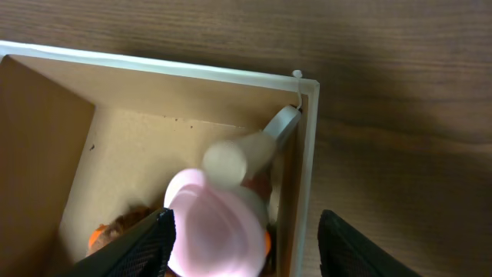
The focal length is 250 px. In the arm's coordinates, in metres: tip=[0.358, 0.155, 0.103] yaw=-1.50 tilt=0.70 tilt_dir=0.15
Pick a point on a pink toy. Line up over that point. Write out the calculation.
Pink toy: at (219, 249)
Going straight down, the gripper lands at: (246, 224)
Gap right in the image ~ -0.012 m
Gap up in the image ~ -0.011 m
Image right, in the arm's axes = (cos(yaw), sin(yaw)) = (cos(-1.50), sin(-1.50)) = (0.071, -0.997)
Image up, in the arm's axes = (-sin(yaw), cos(yaw)) = (0.997, 0.071)
Move = gap right * image right + gap up * image up = -0.012 * (0.071, -0.997) + (-0.011) * (0.997, 0.071) = (-0.012, 0.011) m
Target = tip + move = (0.358, 0.155) + (-0.012, 0.011) = (0.346, 0.166) m
Distance to move = sqrt((-0.012)**2 + 0.011**2) = 0.016 m
Lined up to begin with (within 0.02 m)? 0.016 < 0.02, so yes
